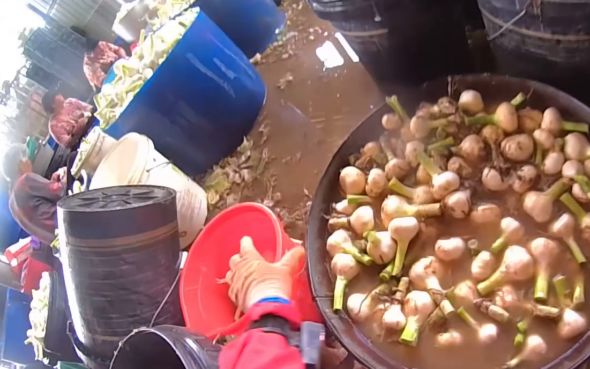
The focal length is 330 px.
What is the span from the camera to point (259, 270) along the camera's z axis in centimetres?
46.5

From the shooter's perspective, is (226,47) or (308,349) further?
(226,47)

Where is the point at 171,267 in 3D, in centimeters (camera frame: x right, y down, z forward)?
(-28.9, 17.6, 71.2)

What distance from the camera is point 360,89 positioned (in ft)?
3.508

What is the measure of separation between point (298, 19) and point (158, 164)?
1.077m

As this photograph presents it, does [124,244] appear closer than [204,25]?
Yes

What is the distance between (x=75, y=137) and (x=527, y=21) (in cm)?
340.4

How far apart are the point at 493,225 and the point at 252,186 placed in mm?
792

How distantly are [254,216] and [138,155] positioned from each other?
522 mm

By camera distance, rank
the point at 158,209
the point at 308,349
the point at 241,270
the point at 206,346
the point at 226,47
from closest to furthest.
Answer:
the point at 308,349 < the point at 206,346 < the point at 241,270 < the point at 158,209 < the point at 226,47

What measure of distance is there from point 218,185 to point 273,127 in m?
0.289

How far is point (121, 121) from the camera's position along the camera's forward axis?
3.448ft

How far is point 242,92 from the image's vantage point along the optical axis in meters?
1.195

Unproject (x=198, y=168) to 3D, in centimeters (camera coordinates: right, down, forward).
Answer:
(-38.9, -7.3, 130.3)

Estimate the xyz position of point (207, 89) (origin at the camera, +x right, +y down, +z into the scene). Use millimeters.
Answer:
(-311, -339, 1109)

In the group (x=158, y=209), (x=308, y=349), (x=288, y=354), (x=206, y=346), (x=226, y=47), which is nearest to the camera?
(x=288, y=354)

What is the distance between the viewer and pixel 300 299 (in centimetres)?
59.9

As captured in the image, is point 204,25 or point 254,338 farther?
point 204,25

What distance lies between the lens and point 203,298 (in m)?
0.691

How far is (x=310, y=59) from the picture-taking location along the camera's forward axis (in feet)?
4.295

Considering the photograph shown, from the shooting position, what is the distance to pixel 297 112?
1175 mm

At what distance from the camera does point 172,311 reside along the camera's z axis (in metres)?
0.694

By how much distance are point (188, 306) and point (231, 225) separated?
0.196 meters
